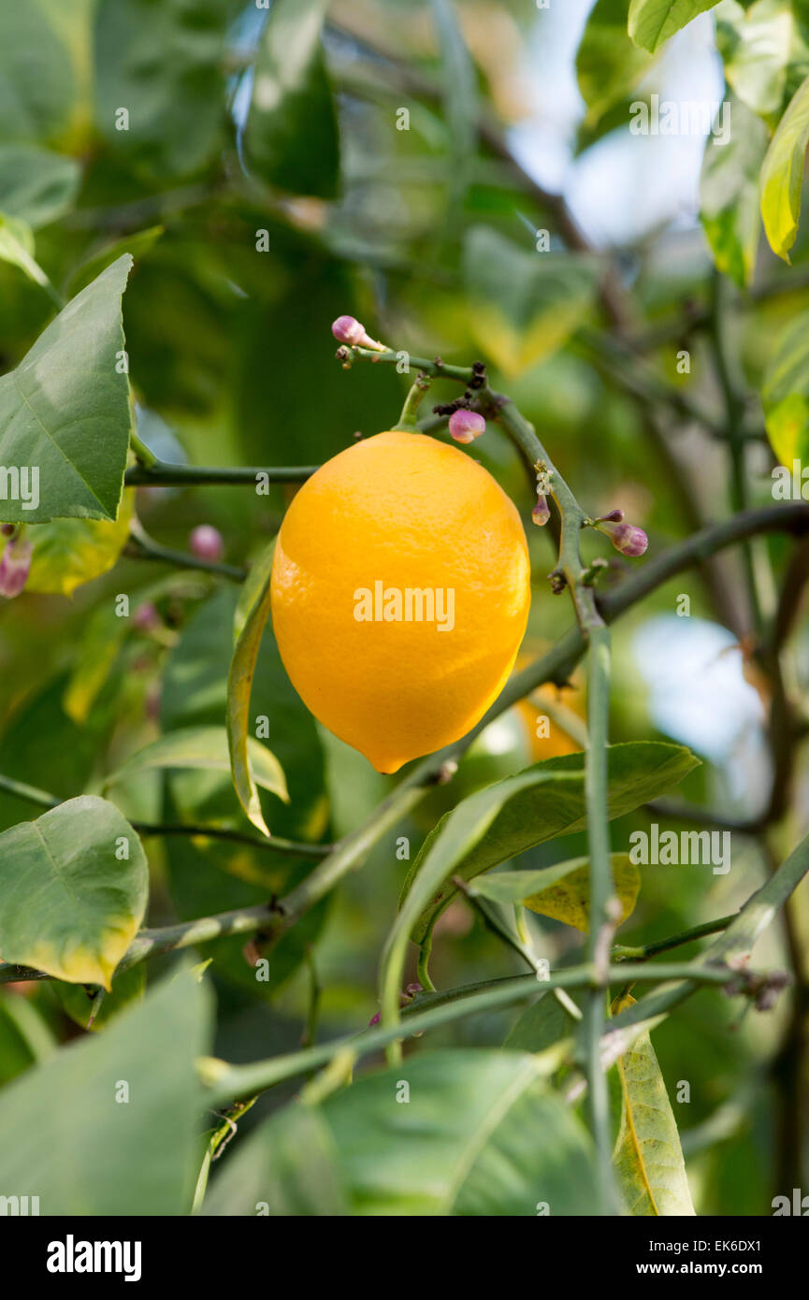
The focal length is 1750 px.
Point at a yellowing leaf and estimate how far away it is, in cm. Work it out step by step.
Position in the image: (646, 1136)
Edge pixels: (628, 996), (659, 1214)
Size in the image = sqrt((659 - 628)**2 + (1214 - 996)**2) = 220 px
Physical size ~ 5.2 cm
Depth = focal length * physical size / size in the image = 1750 * 5.2 / 220 = 41.4 cm
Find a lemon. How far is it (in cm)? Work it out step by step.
Position in the image: (401, 594)
Edge pixels: (393, 771), (406, 433)
Size in the image = sqrt((406 - 393)**2 + (771 - 433)**2) = 338 px
Physical size ~ 7.9 cm
Depth = focal length * physical size / size in the image = 1750 * 7.9 / 338 = 40.9 cm
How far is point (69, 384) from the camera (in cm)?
37.6
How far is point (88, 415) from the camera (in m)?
0.370
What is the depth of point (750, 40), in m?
0.490
